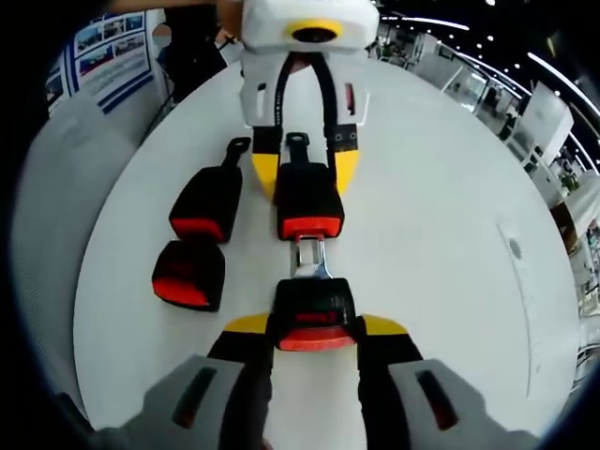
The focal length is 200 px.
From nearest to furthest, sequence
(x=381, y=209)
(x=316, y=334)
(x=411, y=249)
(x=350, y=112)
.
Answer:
(x=316, y=334), (x=350, y=112), (x=411, y=249), (x=381, y=209)

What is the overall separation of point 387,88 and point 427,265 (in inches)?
23.02

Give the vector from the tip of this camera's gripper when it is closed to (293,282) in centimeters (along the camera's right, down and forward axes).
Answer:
(-1.3, -2.7, 0.1)

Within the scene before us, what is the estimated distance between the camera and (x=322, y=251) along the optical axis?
15.1 centimetres

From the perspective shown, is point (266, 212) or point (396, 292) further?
point (266, 212)

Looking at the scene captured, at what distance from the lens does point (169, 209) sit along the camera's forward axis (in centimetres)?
17.0

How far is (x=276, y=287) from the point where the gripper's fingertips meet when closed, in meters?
0.04

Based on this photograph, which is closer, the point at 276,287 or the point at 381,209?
the point at 276,287

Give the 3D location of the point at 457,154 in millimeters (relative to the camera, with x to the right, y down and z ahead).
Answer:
(296, -149, 286)

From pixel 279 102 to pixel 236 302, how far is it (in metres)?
0.15

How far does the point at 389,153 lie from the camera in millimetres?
244

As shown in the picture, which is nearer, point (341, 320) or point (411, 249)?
point (341, 320)

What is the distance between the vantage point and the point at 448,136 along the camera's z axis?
0.33m

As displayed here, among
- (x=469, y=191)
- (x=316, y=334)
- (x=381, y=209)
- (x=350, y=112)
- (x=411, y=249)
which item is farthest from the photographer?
(x=469, y=191)

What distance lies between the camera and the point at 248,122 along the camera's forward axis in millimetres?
130

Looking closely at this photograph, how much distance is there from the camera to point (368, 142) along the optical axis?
0.25 meters

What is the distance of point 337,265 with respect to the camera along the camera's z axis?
152 millimetres

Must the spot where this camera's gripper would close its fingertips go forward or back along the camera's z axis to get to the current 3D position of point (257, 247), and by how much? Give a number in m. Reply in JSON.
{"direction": "forward", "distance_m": 0.030}

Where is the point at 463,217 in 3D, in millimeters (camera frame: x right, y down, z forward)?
(197, -15, 193)

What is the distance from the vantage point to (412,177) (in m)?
0.22

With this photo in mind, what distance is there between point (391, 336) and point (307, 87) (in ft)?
1.59

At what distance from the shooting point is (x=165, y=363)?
9.5 cm

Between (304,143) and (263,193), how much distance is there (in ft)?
0.29

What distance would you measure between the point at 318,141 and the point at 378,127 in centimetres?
12.7

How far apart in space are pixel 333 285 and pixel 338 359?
0.178 ft

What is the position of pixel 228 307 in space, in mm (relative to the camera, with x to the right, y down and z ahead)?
(-57, 57, 128)

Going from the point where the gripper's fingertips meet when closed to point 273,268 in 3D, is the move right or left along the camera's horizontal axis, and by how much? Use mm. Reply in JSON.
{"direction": "left", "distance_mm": 30}
